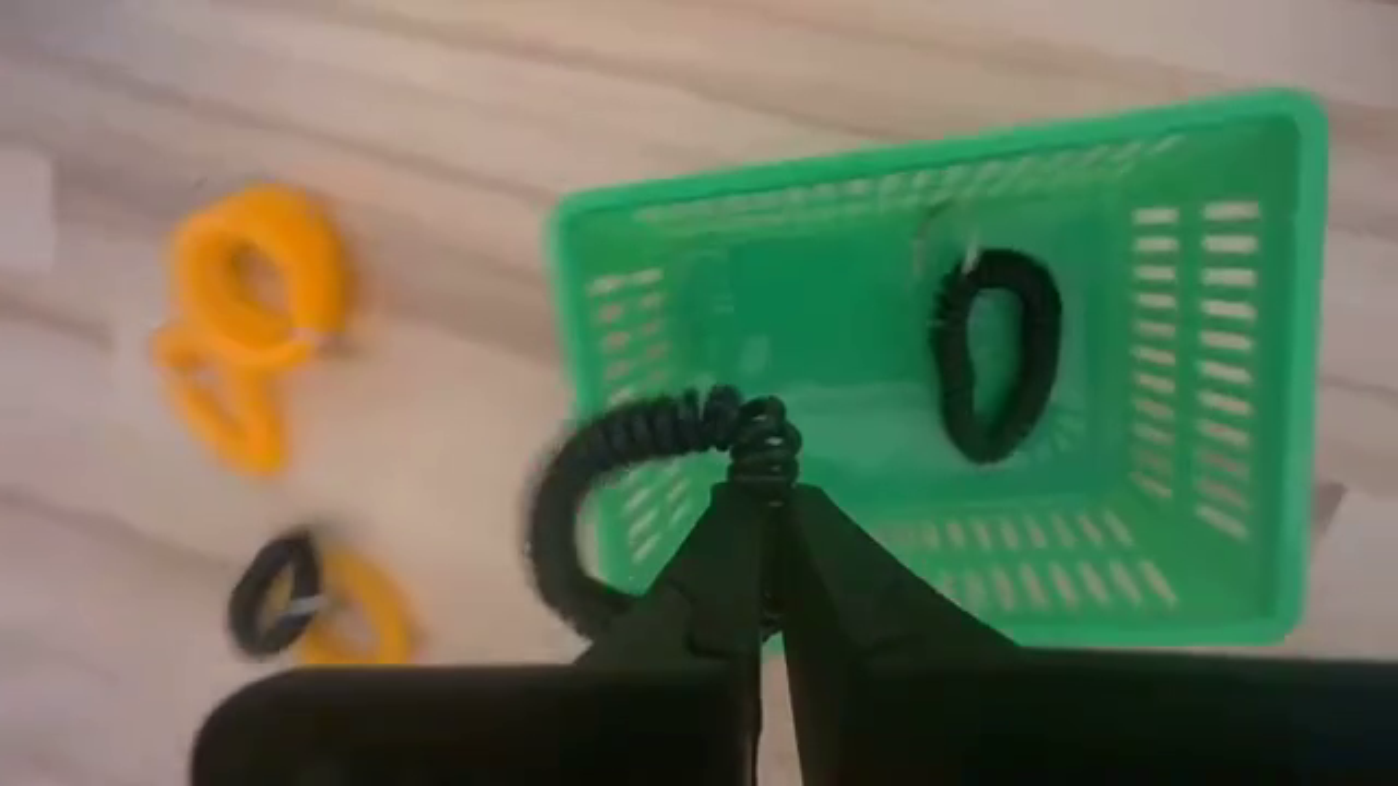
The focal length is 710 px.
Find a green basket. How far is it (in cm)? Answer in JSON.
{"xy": [1224, 328], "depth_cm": 15.6}
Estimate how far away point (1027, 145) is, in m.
0.139
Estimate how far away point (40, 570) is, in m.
0.294
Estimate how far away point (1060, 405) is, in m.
0.199
